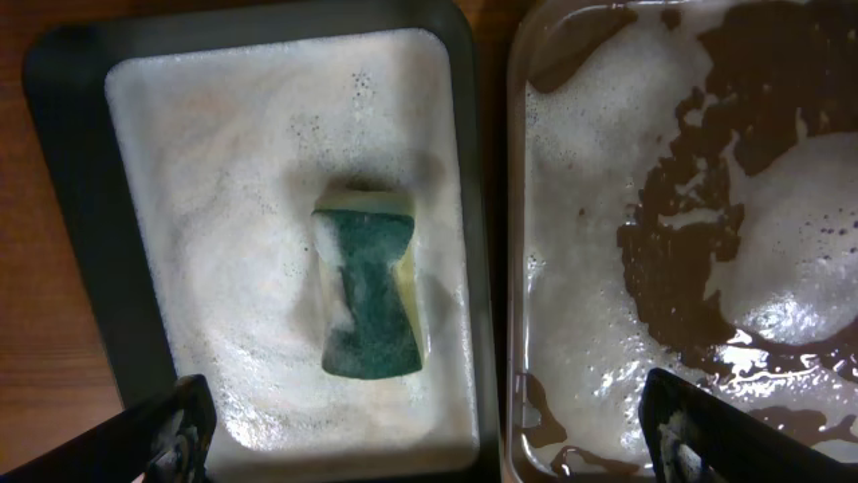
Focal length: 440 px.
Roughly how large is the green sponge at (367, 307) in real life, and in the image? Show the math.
Real span ≈ 9.5 cm
Edge pixels: (361, 192), (372, 378)
Span in the image = sqrt((372 - 361)^2 + (378 - 192)^2) = 186 px
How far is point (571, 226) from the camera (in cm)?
23.6
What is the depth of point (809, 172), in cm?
23.0
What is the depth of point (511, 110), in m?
0.22
